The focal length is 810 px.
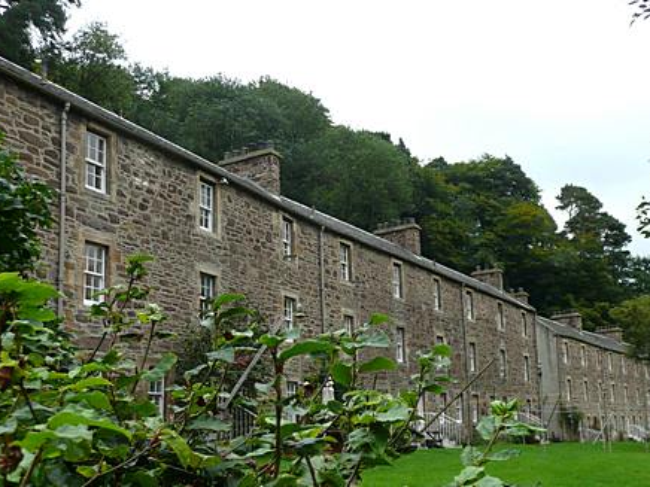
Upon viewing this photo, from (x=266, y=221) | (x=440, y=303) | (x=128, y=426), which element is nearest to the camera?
(x=128, y=426)

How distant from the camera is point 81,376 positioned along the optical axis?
204 cm

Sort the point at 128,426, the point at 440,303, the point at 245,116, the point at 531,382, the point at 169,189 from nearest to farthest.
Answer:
the point at 128,426 < the point at 169,189 < the point at 440,303 < the point at 531,382 < the point at 245,116

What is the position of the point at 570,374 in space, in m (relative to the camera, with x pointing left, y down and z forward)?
(-14.18, 7.59, 46.01)

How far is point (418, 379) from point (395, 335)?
88.2ft

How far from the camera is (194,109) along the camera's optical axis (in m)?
49.3

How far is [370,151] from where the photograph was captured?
51.4 metres

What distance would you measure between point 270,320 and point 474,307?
16654 mm

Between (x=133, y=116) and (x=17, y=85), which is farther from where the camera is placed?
(x=133, y=116)

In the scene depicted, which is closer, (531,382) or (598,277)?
(531,382)

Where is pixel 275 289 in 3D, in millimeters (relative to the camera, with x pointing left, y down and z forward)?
(1380, 1285, 22569)

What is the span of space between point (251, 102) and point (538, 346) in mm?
23518

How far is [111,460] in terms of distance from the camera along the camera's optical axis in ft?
6.03

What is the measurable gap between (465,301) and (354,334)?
33894mm

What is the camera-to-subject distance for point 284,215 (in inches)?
932

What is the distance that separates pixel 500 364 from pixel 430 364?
1438 inches

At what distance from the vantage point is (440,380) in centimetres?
225

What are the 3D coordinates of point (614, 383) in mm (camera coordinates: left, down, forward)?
(-19846, 9601, 54294)

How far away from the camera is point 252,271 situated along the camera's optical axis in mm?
21803

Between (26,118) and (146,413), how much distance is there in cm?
1479

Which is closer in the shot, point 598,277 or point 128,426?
point 128,426

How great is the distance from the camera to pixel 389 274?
1159 inches

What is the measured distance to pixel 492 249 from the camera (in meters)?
63.1
